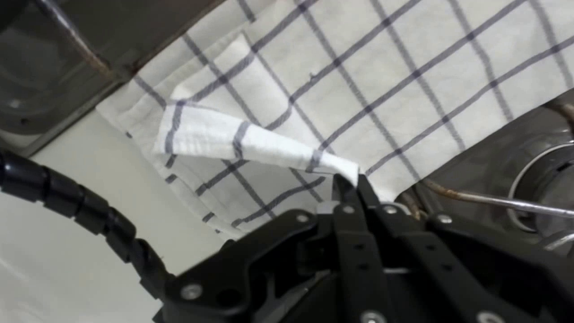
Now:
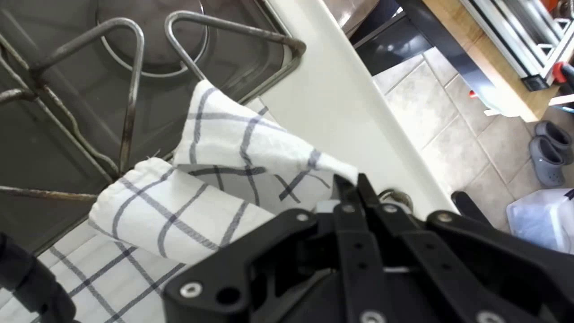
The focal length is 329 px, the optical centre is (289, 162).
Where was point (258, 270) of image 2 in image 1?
on the gripper
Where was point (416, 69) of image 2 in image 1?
out of view
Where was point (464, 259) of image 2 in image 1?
on the gripper
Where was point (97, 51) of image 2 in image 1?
out of view
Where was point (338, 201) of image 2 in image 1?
on the gripper
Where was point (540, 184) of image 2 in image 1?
out of view
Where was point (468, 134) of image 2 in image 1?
out of view
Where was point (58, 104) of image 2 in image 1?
out of view
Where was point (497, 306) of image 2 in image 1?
on the gripper
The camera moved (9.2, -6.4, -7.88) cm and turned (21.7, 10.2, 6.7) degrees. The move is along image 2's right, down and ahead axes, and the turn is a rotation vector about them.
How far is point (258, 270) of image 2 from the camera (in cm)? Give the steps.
Same point in image 1: it moves with the camera, so can't triangulate
Depth by eye ≈ 9.8 cm
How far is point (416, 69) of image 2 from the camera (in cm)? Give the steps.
Same point in image 1: out of view, so can't triangulate
Depth by eye ≈ 169.5 cm
